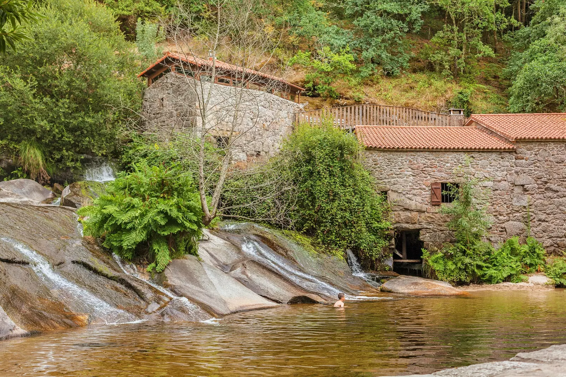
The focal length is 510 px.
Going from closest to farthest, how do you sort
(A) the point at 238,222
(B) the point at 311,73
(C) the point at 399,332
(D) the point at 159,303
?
(C) the point at 399,332
(D) the point at 159,303
(A) the point at 238,222
(B) the point at 311,73

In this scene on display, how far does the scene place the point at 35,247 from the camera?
10.1 meters

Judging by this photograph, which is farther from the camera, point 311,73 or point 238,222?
point 311,73

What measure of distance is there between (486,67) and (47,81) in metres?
26.8

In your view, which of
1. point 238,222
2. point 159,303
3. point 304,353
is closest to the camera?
point 304,353

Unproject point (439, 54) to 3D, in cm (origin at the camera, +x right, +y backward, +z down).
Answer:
(970, -3159, -826)

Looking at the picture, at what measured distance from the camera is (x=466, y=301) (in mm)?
12914

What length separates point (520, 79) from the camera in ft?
84.5

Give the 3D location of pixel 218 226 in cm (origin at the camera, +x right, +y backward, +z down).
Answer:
(-206, -1641, 123)

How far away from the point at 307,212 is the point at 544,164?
31.3ft

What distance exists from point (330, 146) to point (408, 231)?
17.2 ft

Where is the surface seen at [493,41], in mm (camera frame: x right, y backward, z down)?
(14808, -35969, -10374)

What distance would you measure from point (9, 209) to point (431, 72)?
27.0 m

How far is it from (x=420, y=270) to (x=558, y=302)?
8370mm

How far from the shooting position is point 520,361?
4.88 meters

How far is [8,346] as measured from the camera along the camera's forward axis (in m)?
6.77

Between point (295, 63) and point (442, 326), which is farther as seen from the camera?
point (295, 63)

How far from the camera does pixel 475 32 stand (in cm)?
3170

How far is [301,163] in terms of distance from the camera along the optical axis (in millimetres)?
18422

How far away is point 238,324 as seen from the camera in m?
8.84

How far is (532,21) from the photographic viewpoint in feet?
97.4

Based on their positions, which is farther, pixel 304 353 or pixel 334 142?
pixel 334 142

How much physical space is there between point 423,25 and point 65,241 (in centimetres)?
3159
